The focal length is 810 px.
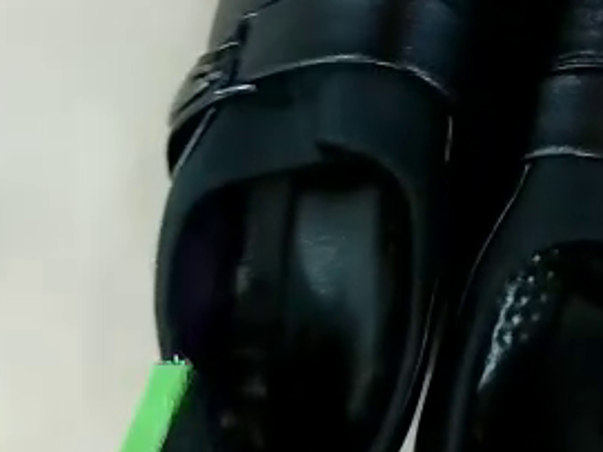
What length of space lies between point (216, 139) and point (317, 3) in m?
0.038

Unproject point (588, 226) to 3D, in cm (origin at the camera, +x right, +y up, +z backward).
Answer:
(5.4, 0.0, -14.6)

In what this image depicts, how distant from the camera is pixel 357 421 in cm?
17.8

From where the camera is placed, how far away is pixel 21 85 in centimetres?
28.4

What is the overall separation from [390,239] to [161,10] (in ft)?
0.457

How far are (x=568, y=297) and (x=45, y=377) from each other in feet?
0.729

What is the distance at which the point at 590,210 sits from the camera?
0.480ft

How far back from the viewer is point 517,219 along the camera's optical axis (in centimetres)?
15.4

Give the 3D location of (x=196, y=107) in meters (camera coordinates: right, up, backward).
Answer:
(-0.025, 0.028, -0.188)

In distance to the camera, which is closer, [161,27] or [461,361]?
[461,361]

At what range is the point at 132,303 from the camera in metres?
0.290

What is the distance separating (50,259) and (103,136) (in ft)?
0.174

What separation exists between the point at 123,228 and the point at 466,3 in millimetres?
159

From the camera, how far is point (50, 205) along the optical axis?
0.291 m

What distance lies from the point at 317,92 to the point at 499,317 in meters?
0.060

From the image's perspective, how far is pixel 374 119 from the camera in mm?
163

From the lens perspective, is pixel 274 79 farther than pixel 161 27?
No

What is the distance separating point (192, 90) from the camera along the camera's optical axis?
0.632 feet

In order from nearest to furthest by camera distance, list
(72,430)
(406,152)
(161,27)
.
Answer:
1. (406,152)
2. (161,27)
3. (72,430)

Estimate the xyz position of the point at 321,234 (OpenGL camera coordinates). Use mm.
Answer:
(4, -2, -173)

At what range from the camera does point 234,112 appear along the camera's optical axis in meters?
0.176

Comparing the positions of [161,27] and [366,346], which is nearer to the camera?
[366,346]

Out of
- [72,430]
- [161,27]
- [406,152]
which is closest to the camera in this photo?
[406,152]
